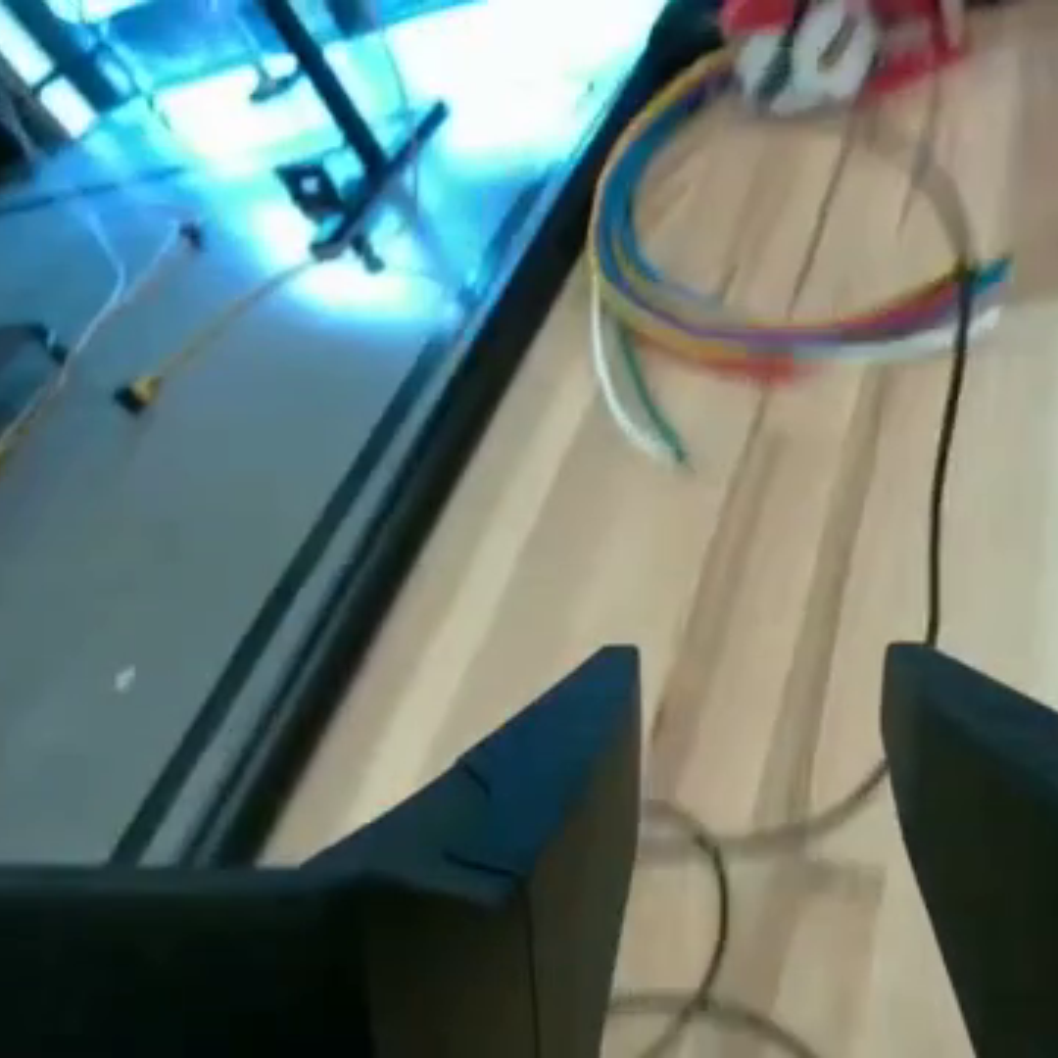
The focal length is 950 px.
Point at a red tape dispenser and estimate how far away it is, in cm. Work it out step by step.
Pixel: (844, 48)
Edges: (736, 57), (959, 57)
Size in the image = 959 - 736 = 223 px
Real size ≈ 12.7 cm
Distance from the camera = focal length × real size / size in the image = 950 × 12.7 / 223 = 54.1 cm
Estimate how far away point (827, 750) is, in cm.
30.0
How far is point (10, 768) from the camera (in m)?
1.758
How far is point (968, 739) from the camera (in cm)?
8.0
